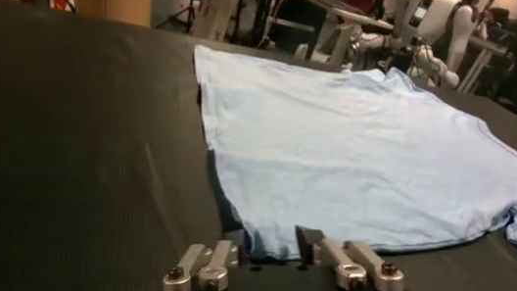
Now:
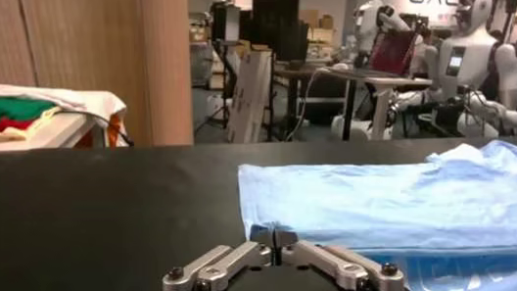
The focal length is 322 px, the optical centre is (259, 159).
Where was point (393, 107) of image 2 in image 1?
[353, 45]
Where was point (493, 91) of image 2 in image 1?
[444, 51]
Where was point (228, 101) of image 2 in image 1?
[195, 2]
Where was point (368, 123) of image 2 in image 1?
[328, 57]
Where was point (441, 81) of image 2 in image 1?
[402, 30]
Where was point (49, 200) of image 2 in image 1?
out of view
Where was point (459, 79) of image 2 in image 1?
[418, 31]
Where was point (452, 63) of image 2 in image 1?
[417, 13]
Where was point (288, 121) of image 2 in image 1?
[252, 37]
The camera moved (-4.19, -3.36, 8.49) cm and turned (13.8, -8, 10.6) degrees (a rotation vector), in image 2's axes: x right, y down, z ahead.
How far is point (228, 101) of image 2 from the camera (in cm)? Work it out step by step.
Same point in image 1: (195, 2)
Lens distortion: small
Without the rotation = (195, 2) rotated by (-13.8, 8, -10.6) degrees = (226, 100)
Shift in x = 226 - 228 = -2 px, too small to triangulate
Estimated depth ≈ 369.0 cm
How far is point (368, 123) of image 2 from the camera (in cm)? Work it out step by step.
Same point in image 1: (328, 57)
Lens distortion: small
Without the rotation = (328, 57) rotated by (-13.8, 8, -10.6) degrees = (359, 121)
Shift in x = 359 - 368 = -9 px, too small to triangulate
Estimated depth ≈ 288.0 cm
